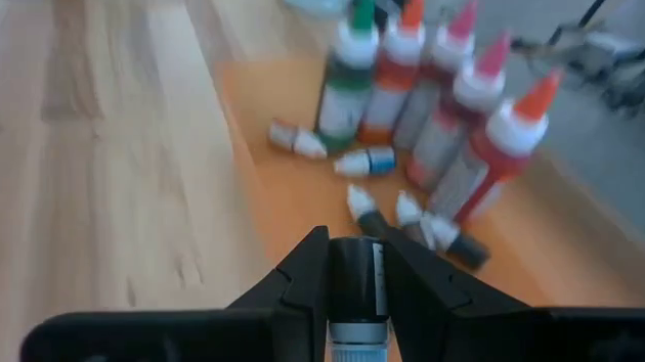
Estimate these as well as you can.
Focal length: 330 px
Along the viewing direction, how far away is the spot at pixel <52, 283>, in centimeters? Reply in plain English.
The estimated depth of the spot at pixel <52, 283> from the camera is 17.7 centimeters.
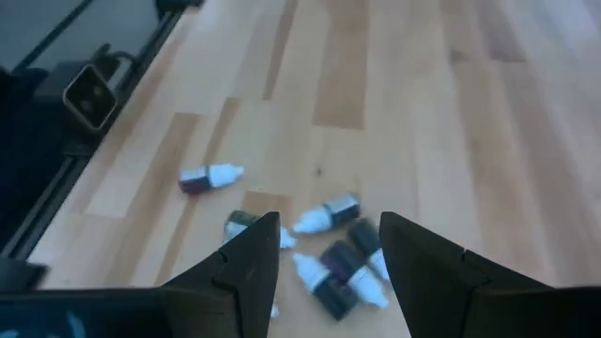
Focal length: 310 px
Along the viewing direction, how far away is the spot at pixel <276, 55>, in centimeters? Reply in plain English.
The estimated depth of the spot at pixel <276, 55> from the camera is 33.3 centimeters.
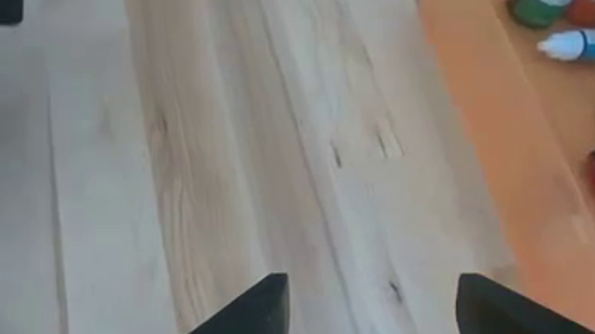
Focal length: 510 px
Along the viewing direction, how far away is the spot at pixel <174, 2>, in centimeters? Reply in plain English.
The estimated depth of the spot at pixel <174, 2> from the camera is 30.8 centimeters.
